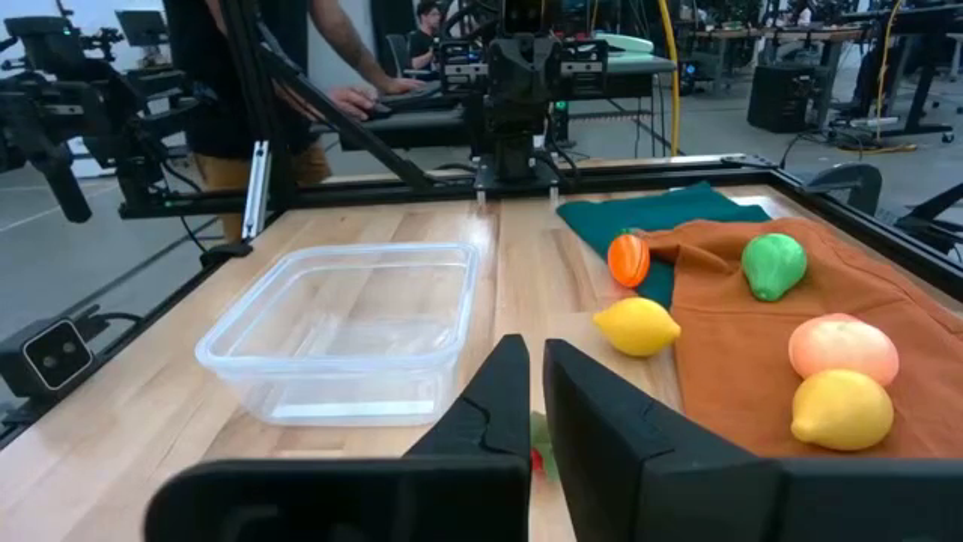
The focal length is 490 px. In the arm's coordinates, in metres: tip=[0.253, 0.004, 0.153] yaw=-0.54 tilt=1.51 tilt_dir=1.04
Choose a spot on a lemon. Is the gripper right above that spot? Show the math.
Lemon: at (840, 401)
Where the gripper would land: below the picture
Offset right in the picture ≈ 0.180 m
Offset up in the picture ≈ 0.123 m
Picture right, in the arm's axes = (cos(yaw), sin(yaw)) = (cos(-0.54), sin(-0.54)) = (0.858, -0.514)
Picture up, in the arm's axes = (-sin(yaw), cos(yaw)) = (0.514, 0.858)
Move = offset right × picture right + offset up × picture up = 0.180 × (0.858, -0.514) + 0.123 × (0.514, 0.858) = (0.218, 0.013) m
New position = tip + move = (0.253, 0.004) + (0.218, 0.013) = (0.471, 0.017) m
Length of the move = √(0.218² + 0.013²) = 0.218 m
Lined up (within 0.02 m)? 0.218 ≥ 0.02, so no
